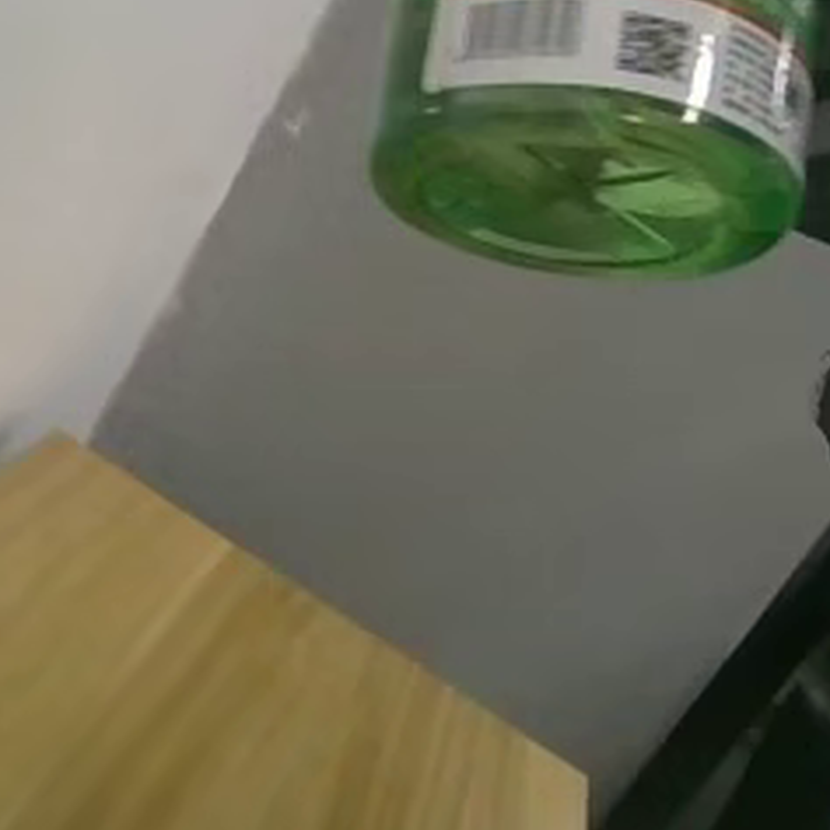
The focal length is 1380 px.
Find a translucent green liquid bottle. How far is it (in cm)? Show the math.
Pixel: (597, 99)
Edge pixels: (390, 41), (807, 56)
Span in the image = √((807 - 390)² + (56 - 41)²) = 417 px
Actual span ≈ 3.7 cm
Distance from the camera = focal length × actual span / span in the image = 1380 × 3.7 / 417 = 12.2 cm
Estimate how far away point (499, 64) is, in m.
0.120
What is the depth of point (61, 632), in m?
0.507
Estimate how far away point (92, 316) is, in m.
0.644
